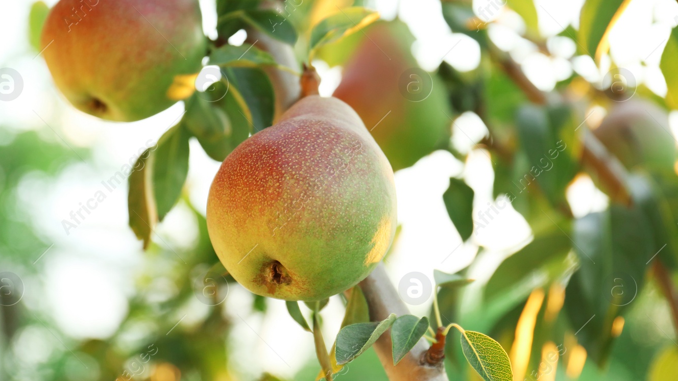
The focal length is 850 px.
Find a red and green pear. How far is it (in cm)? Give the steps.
Position in the image: (303, 204)
Edges: (254, 291), (355, 112)
Span in pixels = √((355 - 254)² + (291 - 112)²) = 206 px
Actual span ≈ 6.6 cm
Distance = focal length × actual span / span in pixels = 850 × 6.6 / 206 = 27.2 cm
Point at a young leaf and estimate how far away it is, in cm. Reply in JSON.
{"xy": [349, 319], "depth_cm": 30.9}
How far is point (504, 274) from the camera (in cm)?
54.6
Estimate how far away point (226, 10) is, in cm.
37.3
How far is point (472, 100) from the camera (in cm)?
56.6
